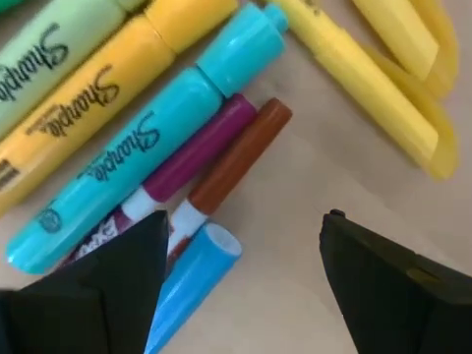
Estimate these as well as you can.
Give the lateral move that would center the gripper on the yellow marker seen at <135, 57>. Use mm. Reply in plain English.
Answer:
Best guess: 36mm left.
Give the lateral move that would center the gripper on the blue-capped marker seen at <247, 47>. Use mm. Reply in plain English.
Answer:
2mm left.
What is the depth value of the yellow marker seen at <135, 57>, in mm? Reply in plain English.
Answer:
Around 97mm.
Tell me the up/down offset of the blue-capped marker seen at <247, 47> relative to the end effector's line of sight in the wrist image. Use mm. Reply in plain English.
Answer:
It's 59mm up.
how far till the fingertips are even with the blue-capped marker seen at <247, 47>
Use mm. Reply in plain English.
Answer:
It's 10mm.
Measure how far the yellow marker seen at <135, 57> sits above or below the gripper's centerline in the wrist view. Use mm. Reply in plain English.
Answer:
Target offset 56mm up.
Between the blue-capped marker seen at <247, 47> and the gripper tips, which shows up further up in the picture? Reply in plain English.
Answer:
In the picture, the blue-capped marker seen at <247, 47> appears further up.
